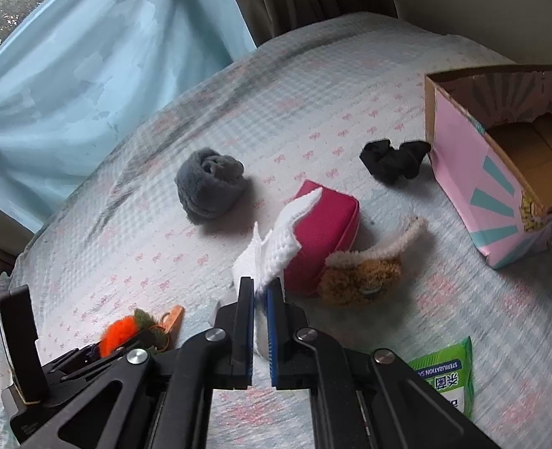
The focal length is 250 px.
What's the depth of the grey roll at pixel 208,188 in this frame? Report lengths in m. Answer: 0.265 meters
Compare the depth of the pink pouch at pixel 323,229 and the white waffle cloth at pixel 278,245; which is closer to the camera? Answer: the white waffle cloth
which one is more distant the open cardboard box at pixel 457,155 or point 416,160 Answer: point 416,160
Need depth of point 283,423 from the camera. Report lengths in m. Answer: 0.158 meters
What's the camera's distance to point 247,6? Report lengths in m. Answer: 0.522 meters
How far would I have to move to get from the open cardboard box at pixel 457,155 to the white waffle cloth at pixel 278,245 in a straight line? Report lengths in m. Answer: 0.182 meters
